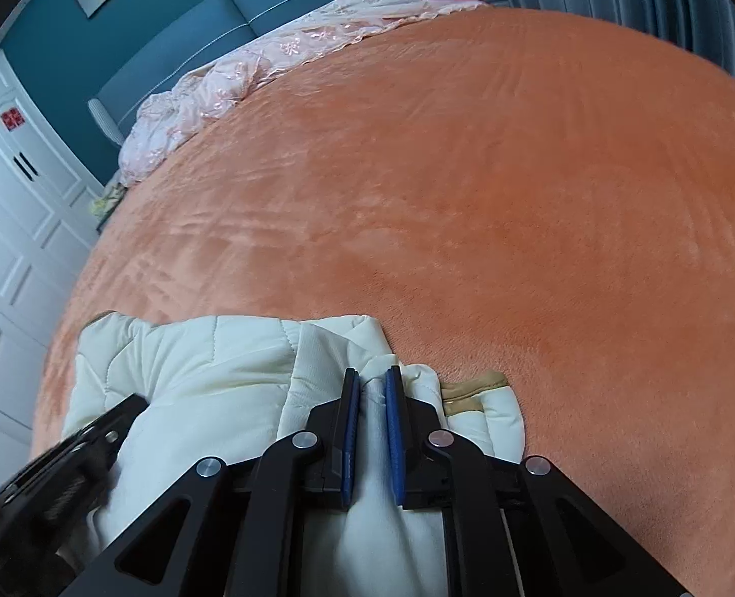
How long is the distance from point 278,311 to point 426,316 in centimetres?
9.6

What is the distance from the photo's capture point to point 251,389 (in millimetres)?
122

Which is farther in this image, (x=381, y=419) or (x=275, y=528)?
(x=381, y=419)

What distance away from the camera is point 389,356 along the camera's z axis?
130mm

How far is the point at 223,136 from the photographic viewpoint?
642mm

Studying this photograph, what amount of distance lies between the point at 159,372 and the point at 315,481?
14.2 centimetres

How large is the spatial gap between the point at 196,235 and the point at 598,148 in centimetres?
40.9

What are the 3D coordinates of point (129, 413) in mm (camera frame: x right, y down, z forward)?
(-135, 64, 130)

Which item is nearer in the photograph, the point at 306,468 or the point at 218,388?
the point at 306,468

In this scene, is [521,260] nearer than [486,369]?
No

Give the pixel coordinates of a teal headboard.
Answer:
[172,65]

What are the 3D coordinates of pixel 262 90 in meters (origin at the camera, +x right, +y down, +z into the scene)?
(-0.367, -0.721, 0.872)

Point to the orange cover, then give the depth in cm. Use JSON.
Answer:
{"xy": [475, 191], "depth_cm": 18.3}

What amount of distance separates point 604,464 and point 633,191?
0.158m

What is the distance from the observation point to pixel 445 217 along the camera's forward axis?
0.180 metres

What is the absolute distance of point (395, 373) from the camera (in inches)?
4.40

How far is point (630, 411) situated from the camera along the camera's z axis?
0.084 meters

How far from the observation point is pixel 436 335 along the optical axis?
141 millimetres

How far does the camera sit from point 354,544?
66 millimetres
